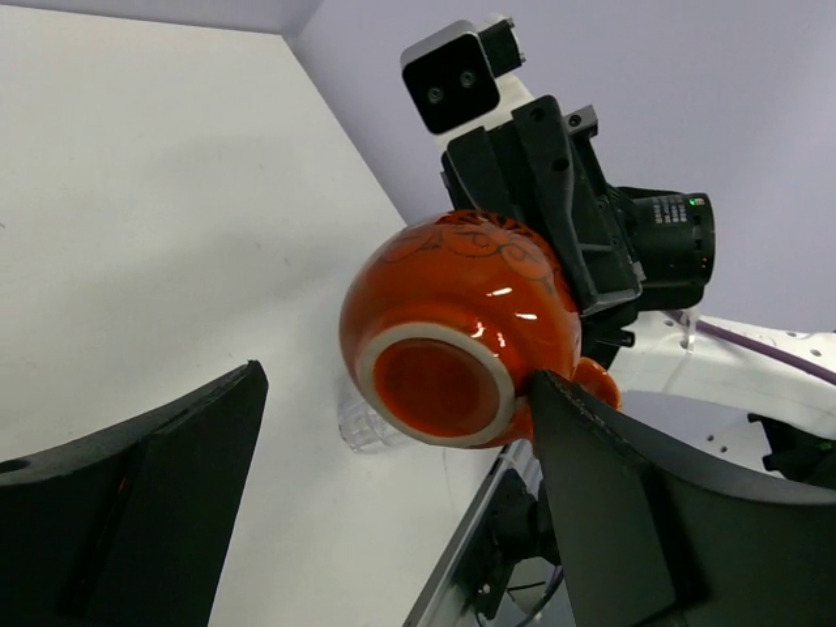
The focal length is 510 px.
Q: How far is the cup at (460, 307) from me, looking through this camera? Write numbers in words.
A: One hundred forty-nine millimetres
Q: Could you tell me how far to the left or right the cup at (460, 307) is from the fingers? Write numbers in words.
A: Right by nineteen millimetres
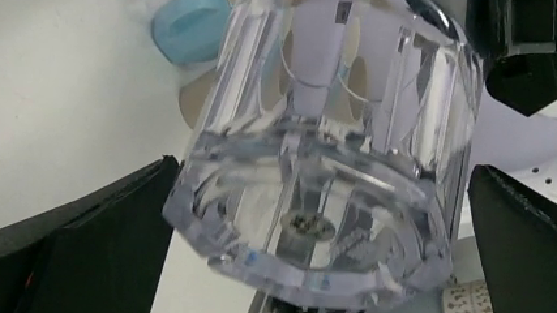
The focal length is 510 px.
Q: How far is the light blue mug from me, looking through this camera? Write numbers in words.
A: Four hundred ninety-eight millimetres
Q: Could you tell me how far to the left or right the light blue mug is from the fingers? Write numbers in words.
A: Left by one hundred forty-seven millimetres
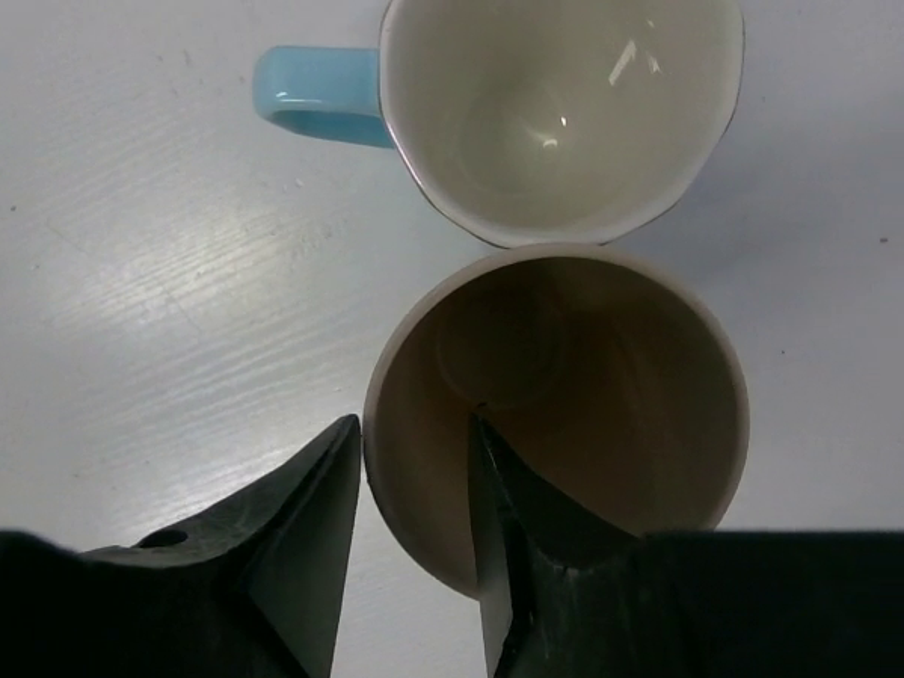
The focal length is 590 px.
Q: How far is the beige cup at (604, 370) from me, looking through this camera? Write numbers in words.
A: Two hundred ten millimetres
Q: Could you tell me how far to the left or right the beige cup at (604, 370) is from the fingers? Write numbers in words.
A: Right by sixty-six millimetres
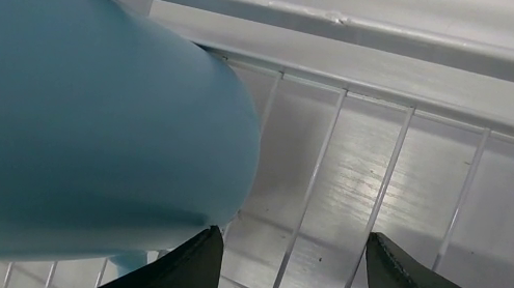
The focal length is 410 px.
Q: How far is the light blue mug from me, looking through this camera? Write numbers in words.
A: One hundred ten millimetres
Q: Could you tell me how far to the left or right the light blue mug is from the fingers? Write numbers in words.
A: Left by forty-six millimetres
